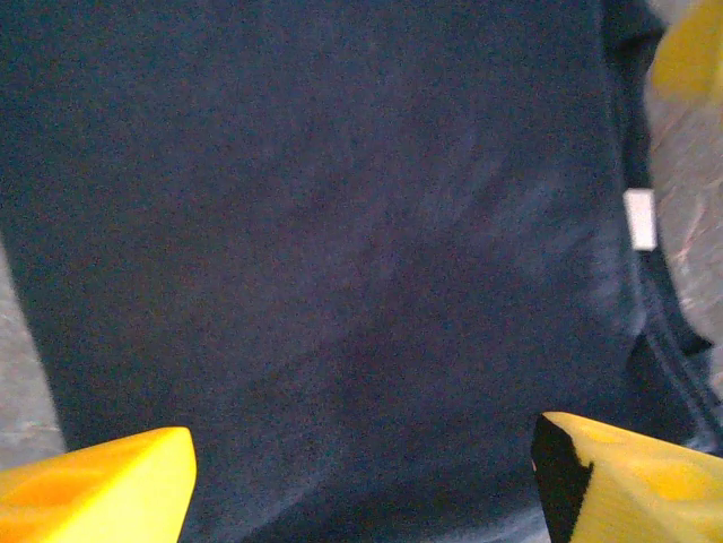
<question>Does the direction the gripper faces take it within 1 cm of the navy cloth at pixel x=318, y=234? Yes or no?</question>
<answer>no</answer>
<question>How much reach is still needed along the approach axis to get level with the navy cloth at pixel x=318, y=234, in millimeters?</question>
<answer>84 mm forward.</answer>
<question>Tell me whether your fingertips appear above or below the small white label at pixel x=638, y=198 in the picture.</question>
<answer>The fingertips appear below the small white label at pixel x=638, y=198 in the picture.</answer>
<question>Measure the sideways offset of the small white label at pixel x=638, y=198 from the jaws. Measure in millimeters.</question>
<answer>123 mm right, roughly.</answer>
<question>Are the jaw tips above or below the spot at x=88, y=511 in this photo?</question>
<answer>The jaw tips appear above the spot at x=88, y=511 in the photo.</answer>
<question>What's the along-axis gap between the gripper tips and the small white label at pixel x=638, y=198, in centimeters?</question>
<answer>The small white label at pixel x=638, y=198: 12.4 cm.</answer>
